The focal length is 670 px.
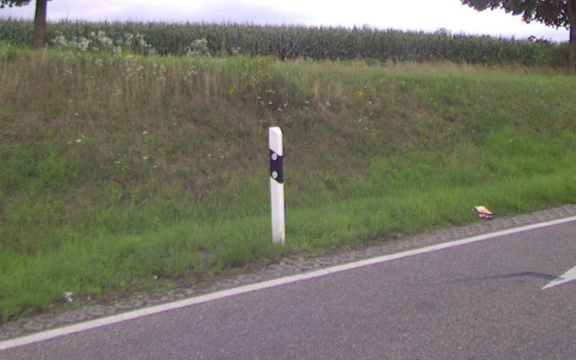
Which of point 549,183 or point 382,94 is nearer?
point 549,183

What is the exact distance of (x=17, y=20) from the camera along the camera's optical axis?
29201mm

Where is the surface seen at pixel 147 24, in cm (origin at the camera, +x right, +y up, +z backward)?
(-639, 672, -2979)

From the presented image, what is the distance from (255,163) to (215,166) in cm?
53

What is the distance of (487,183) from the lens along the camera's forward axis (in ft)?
32.9

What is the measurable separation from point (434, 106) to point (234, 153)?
4.53m

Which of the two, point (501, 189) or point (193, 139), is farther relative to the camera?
point (193, 139)

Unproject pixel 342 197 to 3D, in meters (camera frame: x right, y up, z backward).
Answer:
(0.70, -0.20, -8.81)

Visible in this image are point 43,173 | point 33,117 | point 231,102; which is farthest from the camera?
point 231,102

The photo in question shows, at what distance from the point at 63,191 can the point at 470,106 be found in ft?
25.7

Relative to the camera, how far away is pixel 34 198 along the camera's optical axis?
23.4 ft

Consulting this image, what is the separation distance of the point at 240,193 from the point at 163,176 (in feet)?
3.19

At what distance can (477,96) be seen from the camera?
1281 cm

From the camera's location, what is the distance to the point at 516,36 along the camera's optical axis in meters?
36.7

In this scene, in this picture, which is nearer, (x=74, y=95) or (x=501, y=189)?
(x=501, y=189)

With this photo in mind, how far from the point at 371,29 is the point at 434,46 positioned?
3.25 meters

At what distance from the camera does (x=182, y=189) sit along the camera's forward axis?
8.03m

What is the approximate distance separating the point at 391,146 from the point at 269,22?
24620 mm

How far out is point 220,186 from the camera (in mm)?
8364

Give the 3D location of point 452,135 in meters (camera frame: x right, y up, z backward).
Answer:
(2.77, 0.73, -11.43)

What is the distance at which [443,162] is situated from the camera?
10.7 meters

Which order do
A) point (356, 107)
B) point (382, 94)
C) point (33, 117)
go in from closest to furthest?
point (33, 117) → point (356, 107) → point (382, 94)

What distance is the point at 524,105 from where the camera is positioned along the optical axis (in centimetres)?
1308
